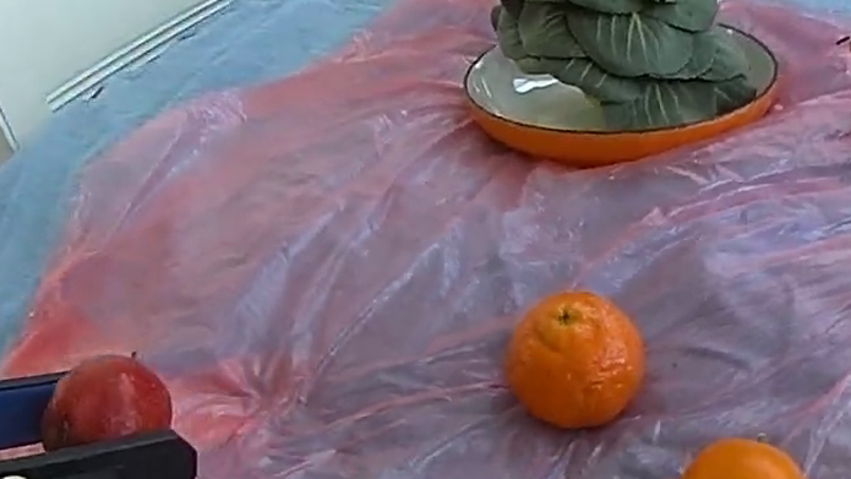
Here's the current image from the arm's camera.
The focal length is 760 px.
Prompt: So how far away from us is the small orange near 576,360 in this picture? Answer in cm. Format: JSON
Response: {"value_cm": 22.9}

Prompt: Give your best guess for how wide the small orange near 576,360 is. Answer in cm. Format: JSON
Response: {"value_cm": 4.3}

